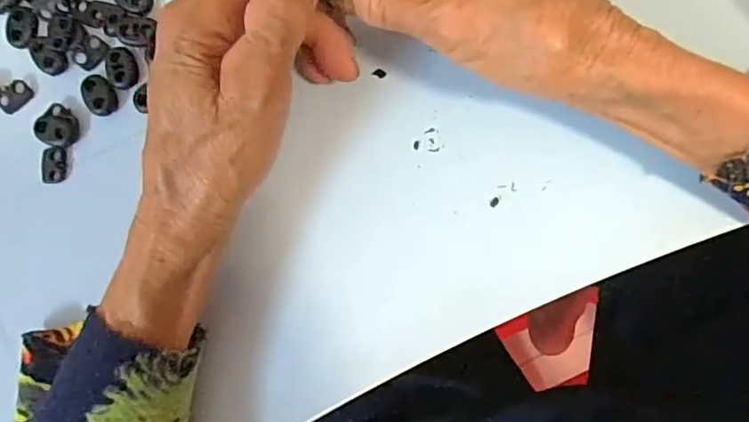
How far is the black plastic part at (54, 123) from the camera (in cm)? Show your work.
Endpoints: (33, 126), (80, 126)
True size: about 2.4 cm
Apparent size = 80 - 33 = 47 px
Focal length: about 540 px
Distance = focal length * true size / apparent size = 540 * 2.4 / 47 = 27.6 cm
